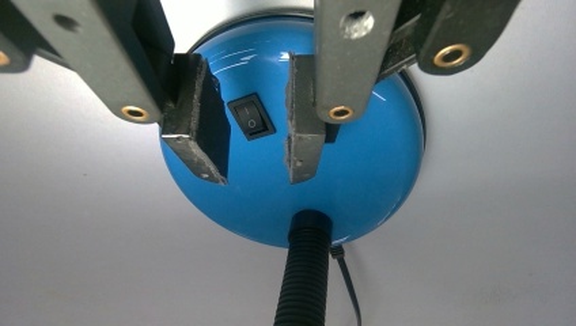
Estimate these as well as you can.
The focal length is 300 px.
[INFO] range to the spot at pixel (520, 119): 140 mm.
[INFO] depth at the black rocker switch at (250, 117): 130 mm.
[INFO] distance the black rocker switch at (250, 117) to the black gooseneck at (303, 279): 78 mm.
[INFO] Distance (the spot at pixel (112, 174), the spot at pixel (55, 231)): 114 mm.
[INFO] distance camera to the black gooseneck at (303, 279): 136 mm.
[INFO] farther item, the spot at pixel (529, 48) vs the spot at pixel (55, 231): The spot at pixel (55, 231).
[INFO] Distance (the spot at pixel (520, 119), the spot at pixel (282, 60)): 118 mm.
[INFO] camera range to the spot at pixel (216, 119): 91 mm.
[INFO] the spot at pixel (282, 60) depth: 117 mm.
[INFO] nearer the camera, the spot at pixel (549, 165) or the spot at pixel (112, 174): The spot at pixel (549, 165).
